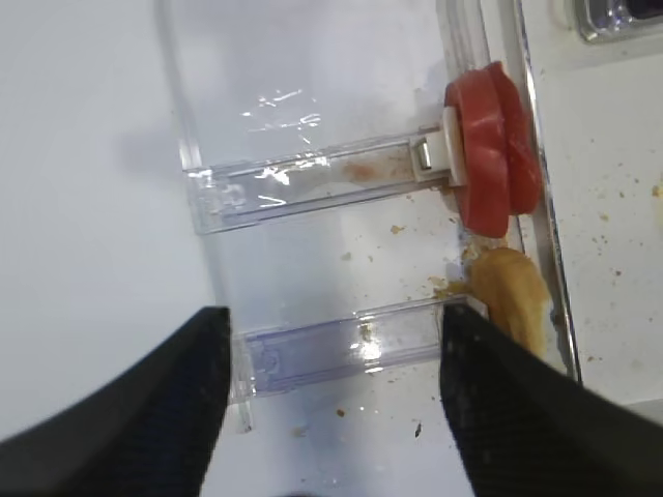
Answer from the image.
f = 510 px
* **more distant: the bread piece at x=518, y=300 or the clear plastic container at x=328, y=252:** The clear plastic container
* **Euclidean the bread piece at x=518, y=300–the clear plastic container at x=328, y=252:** 11.7 cm
